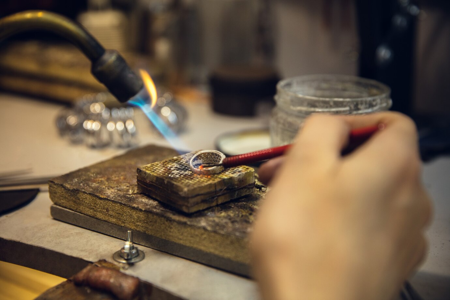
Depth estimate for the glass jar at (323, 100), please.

444 millimetres

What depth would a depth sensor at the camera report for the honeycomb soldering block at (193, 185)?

360 millimetres

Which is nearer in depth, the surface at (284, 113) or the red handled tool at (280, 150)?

the red handled tool at (280, 150)

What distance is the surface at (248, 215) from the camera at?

367 millimetres

